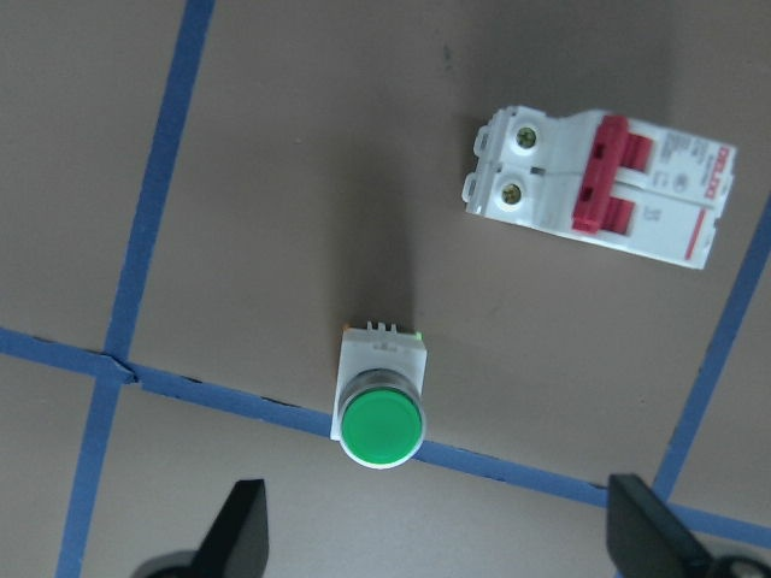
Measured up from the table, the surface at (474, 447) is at 0.0 centimeters.
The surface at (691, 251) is 6.4 centimeters above the table.
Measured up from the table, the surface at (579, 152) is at 6.3 centimeters.
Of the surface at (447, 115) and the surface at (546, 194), the surface at (447, 115) is lower.
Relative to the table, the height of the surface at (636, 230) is 6.5 centimeters.
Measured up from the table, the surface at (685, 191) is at 6.4 centimeters.
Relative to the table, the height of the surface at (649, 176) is 6.5 centimeters.
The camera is 21.7 centimeters above the table.
